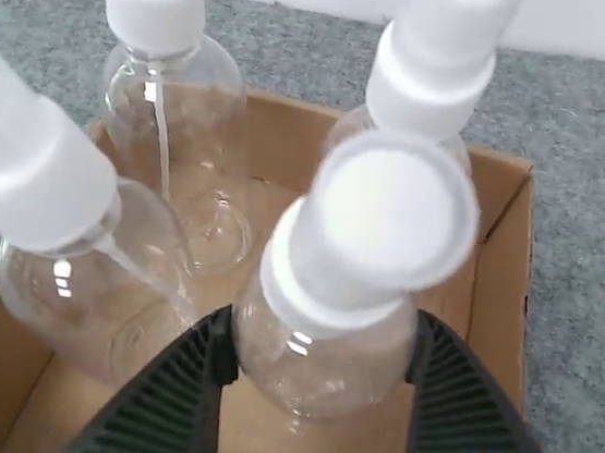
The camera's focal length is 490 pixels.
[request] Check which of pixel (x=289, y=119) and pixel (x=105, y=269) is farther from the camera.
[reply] Pixel (x=289, y=119).
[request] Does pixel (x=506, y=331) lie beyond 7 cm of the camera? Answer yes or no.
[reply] Yes.
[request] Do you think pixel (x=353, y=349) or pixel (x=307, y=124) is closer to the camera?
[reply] Pixel (x=353, y=349).
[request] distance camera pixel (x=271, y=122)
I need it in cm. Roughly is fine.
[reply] 20 cm.
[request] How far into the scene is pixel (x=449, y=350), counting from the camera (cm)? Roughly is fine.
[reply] 10 cm.
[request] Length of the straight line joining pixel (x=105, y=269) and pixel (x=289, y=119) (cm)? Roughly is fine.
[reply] 11 cm.
